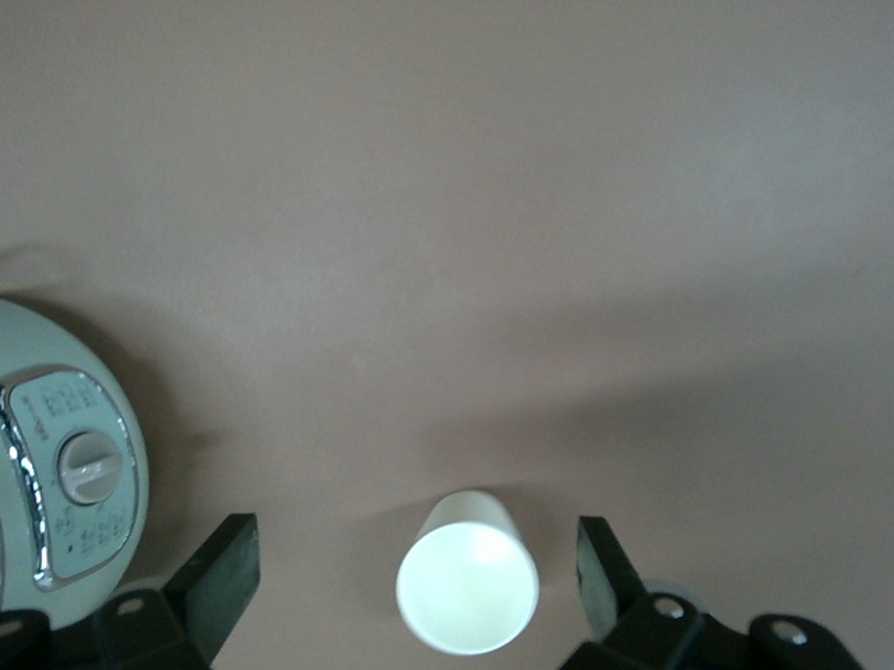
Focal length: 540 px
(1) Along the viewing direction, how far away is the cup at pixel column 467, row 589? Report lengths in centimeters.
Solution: approx. 29.5 centimeters
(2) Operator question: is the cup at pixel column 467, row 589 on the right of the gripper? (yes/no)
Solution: yes
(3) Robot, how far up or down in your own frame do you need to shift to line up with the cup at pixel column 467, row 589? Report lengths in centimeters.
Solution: 8.5 centimeters down
